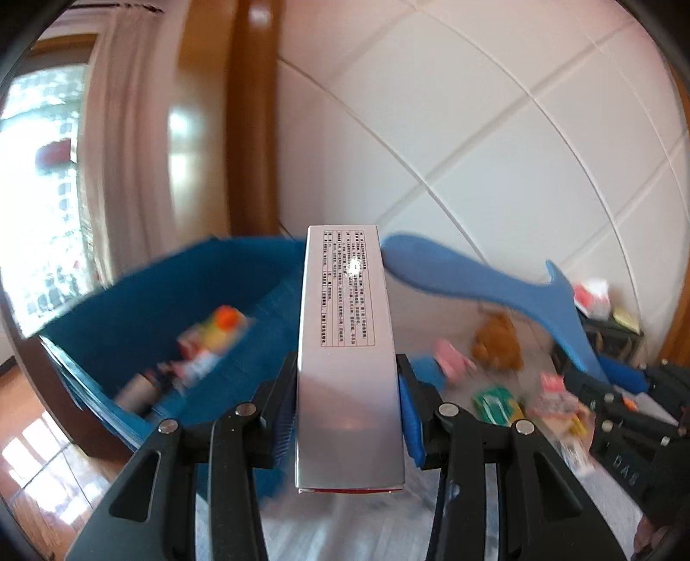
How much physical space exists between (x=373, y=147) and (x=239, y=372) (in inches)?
25.48

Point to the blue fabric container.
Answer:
[151,311]

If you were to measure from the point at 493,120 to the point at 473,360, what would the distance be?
638 mm

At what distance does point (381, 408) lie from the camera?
88 millimetres

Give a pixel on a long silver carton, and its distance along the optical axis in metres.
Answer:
(350,358), 0.100 metres

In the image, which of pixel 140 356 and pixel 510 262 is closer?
pixel 140 356

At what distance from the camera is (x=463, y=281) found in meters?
0.15

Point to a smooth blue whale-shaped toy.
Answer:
[466,281]

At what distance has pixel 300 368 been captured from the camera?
0.10 metres

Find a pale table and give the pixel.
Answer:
(345, 531)

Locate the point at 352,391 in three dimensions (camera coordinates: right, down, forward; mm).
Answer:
(3, 37, 92)

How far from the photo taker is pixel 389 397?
91 mm

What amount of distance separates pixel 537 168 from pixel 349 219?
55.8cm

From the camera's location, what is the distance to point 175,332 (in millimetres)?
536

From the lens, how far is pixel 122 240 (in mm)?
1007

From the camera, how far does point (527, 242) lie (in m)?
0.58

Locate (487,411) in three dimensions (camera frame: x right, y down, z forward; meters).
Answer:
(0.285, 0.240, 0.431)

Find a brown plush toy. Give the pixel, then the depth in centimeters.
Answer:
(496, 341), 56.0 centimeters

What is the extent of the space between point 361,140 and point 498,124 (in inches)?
14.87

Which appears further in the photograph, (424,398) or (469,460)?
(424,398)

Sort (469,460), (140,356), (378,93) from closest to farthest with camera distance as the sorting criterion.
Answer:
1. (469,460)
2. (140,356)
3. (378,93)

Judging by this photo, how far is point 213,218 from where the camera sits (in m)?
0.72
